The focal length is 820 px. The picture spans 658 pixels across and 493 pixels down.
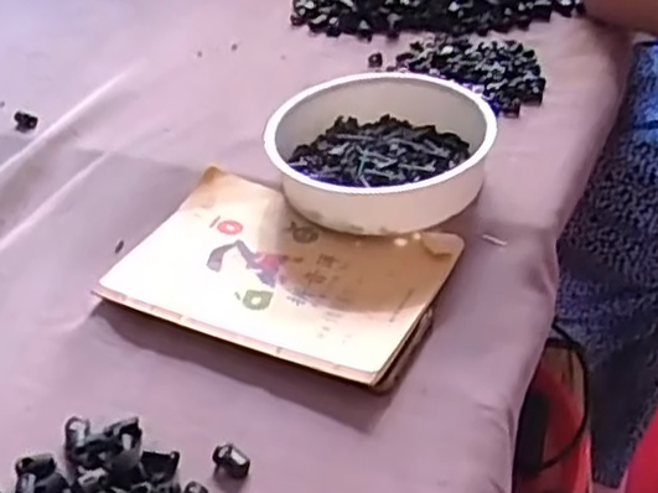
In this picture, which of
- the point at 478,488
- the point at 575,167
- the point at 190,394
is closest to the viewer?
the point at 478,488

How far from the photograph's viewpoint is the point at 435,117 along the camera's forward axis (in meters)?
0.666

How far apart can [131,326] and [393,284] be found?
0.569 feet

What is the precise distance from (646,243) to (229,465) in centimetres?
52.5

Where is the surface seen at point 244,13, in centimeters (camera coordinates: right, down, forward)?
(-8.8, -24.5, 86.2)

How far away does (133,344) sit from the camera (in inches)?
20.87

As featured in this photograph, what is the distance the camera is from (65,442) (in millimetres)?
468

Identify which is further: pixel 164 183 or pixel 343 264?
pixel 164 183

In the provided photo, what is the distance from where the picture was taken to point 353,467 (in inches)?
17.29

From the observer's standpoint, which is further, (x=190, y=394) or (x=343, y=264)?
(x=343, y=264)

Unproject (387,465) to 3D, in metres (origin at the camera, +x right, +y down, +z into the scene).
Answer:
(0.031, 0.116, 0.437)

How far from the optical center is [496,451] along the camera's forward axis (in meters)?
0.448

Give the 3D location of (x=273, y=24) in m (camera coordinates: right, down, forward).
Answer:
(-0.059, -0.234, 0.863)

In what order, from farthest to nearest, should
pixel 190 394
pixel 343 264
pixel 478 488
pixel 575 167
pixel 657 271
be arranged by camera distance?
pixel 657 271 > pixel 575 167 > pixel 343 264 > pixel 190 394 > pixel 478 488

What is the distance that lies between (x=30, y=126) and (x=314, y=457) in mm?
431

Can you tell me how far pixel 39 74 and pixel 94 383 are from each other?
1.370 ft

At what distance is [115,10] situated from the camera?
879 millimetres

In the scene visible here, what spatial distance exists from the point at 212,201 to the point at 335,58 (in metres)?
0.266

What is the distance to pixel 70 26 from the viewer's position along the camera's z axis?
0.877 m

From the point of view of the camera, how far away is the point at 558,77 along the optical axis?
74.6cm

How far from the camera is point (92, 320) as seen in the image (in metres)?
0.546

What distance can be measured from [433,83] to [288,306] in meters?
0.236
